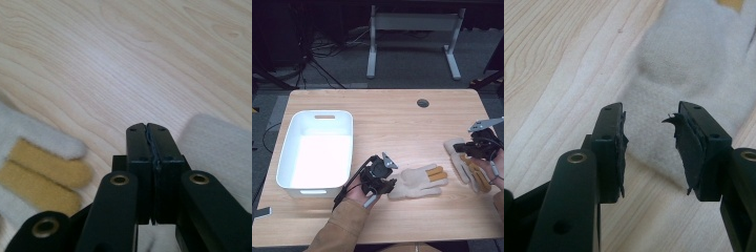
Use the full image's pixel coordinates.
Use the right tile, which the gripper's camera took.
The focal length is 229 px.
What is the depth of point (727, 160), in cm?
7.8
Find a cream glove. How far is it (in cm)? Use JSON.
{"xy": [685, 79], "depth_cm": 16.1}
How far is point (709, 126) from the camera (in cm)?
8.5
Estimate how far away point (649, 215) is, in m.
0.142
